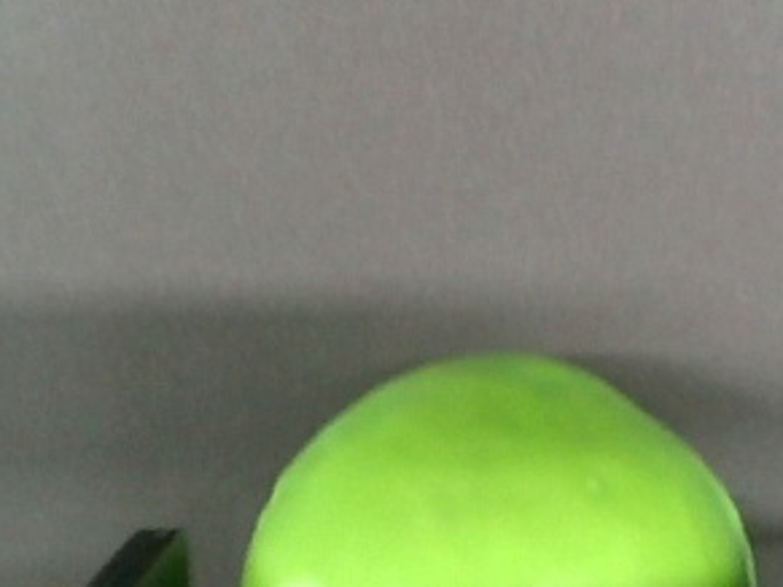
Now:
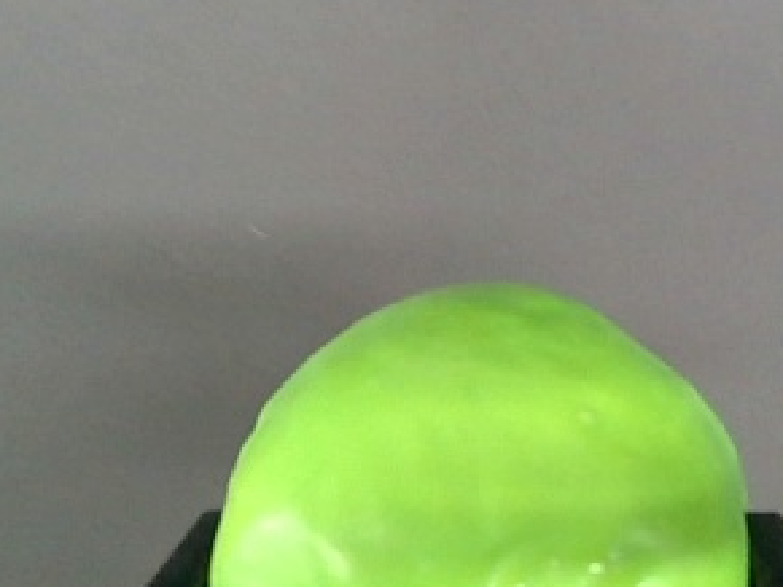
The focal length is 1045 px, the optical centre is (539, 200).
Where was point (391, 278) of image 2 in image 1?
[12, 353]
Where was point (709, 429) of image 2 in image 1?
moved
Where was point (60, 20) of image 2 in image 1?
out of view
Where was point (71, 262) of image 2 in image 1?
out of view
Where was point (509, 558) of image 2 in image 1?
moved
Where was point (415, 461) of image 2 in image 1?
moved
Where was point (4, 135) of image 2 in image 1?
out of view
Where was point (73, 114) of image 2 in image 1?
out of view
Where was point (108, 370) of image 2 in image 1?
out of view
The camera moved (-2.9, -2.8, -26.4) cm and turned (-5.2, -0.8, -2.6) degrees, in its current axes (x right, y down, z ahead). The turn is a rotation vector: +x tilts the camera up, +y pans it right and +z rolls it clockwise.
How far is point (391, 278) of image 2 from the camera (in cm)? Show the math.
Match in image 1: (12, 353)
Lens distortion: small
With the camera's turn undone = (12, 353) rotated by (5.2, 0.8, 2.6) degrees = (30, 233)
Shift in x = 30 - 391 = -361 px
Pixels from centre = 30 - 539 = -509 px
Depth = (focal length · move right - pixels from centre · move ahead) / shift = (1045 · (-2.9) - (-509) · (-26.4)) / (-361) = (-3030.5 - 13437.6) / (-361) = -16468.1 / (-361) = 45.6 cm
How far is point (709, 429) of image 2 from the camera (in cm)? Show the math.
Match in image 1: it moved, so can't triangulate
Depth ≈ 13.6 cm
